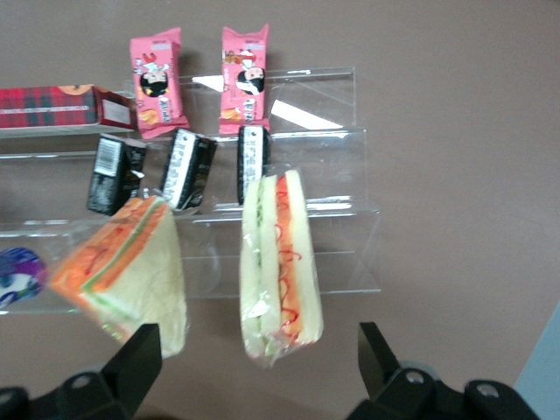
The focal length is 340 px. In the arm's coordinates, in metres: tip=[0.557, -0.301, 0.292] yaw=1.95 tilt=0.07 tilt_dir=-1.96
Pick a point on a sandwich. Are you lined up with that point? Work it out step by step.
Sandwich: pixel (280, 262)
Where the gripper would land: (275, 280)
Offset right in the image: about 0.003 m
Offset up in the image: about 0.010 m
Image right, in the arm's axes = (cos(yaw), sin(yaw)) = (cos(1.95), sin(1.95)) = (-0.370, 0.929)
Image up, in the arm's axes = (-sin(yaw), cos(yaw)) = (-0.929, -0.370)
Move = offset right * image right + offset up * image up = 0.003 * (-0.370, 0.929) + 0.010 * (-0.929, -0.370) = (-0.010, -0.001) m
Goal = tip + move = (0.557, -0.301) + (-0.010, -0.001) = (0.547, -0.302) m
Distance to move = sqrt((-0.010)^2 + (-0.001)^2) = 0.010 m
Lined up (within 0.02 m)? 0.010 < 0.02, so yes
